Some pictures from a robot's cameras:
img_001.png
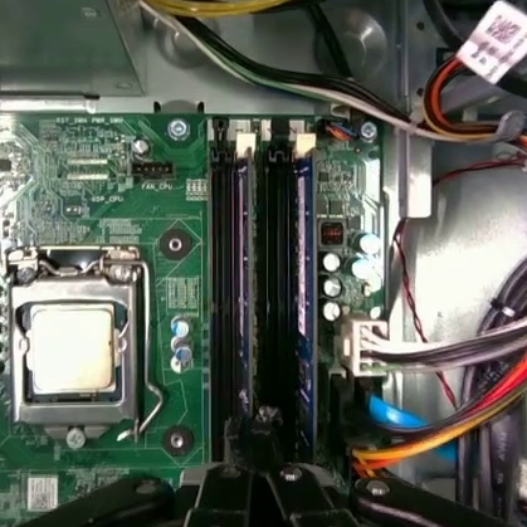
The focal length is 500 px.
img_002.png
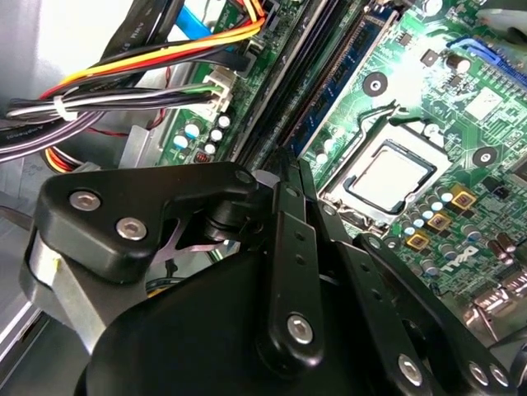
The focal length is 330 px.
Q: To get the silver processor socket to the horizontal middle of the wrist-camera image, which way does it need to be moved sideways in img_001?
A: right
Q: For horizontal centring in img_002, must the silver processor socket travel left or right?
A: left
